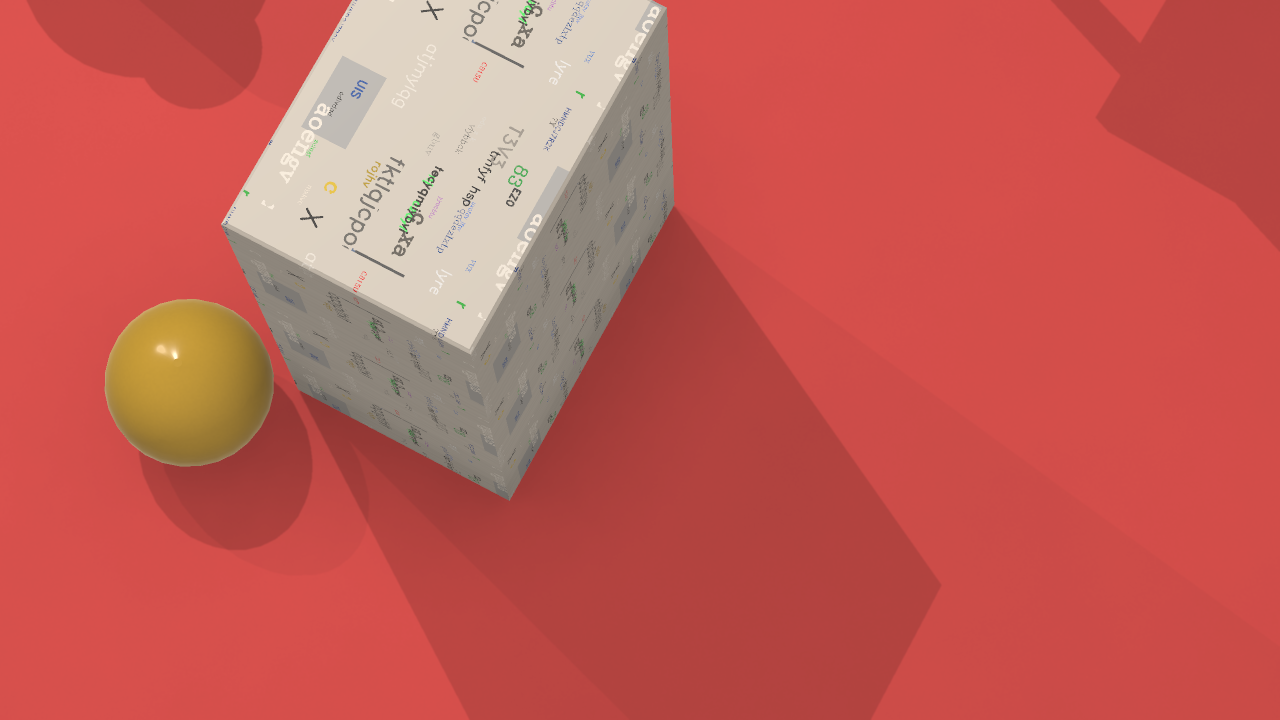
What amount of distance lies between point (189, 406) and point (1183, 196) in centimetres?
26.6

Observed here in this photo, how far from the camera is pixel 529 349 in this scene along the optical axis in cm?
87.5

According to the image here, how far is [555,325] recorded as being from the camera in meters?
0.894

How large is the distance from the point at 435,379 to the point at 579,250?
48 millimetres

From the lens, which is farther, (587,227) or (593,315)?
(593,315)

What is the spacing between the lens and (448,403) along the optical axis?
34.47 inches

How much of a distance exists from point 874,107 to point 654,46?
16.0cm

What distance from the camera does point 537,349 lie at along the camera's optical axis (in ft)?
2.907

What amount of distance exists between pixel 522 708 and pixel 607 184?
155 millimetres

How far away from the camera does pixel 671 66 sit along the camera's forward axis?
0.988 m

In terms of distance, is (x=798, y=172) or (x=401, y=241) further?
(x=798, y=172)

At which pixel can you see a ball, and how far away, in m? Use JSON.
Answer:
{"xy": [189, 382], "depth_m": 0.926}

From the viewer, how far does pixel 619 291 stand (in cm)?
96.2

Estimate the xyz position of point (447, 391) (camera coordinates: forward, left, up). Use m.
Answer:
(0.862, 0.045, -0.007)

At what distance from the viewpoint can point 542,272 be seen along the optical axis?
0.842m

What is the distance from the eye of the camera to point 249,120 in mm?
986

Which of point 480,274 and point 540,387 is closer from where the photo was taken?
point 480,274

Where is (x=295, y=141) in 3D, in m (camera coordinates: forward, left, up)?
(0.820, 0.076, 0.048)
